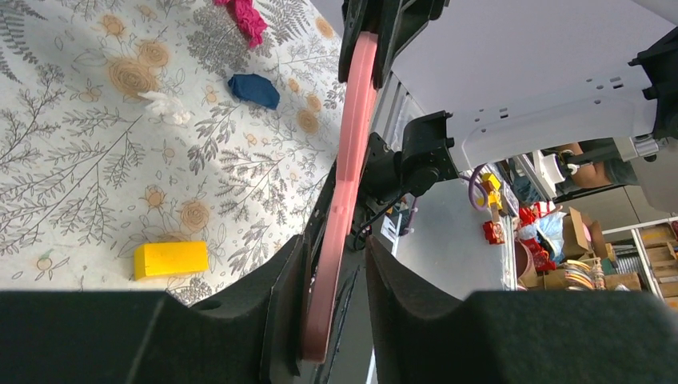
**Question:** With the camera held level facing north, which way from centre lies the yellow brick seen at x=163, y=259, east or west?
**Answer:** west

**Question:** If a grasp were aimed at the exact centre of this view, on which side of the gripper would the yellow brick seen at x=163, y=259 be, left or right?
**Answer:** left

